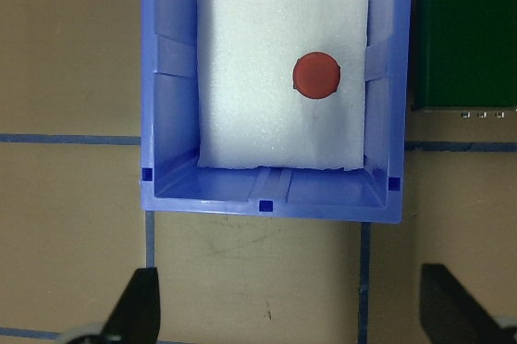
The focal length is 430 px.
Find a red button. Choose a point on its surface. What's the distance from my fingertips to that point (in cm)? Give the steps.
Where the fingertips would meet: at (286, 277), depth ≈ 16.0 cm
Red button: at (317, 71), depth ≈ 34.5 cm
Ahead = object depth - fingertip depth = 34.5 - 16.0 = 18.5 cm
Right of the fingertips ≈ 3.9 cm
Down from the fingertips ≈ -9.9 cm
Distance = √(ahead² + right² + down²) = √(18.5² + 3.9² + (-9.9)²) = 21.3 cm
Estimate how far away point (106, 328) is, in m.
0.112
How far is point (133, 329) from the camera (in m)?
0.116
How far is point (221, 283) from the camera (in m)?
0.481
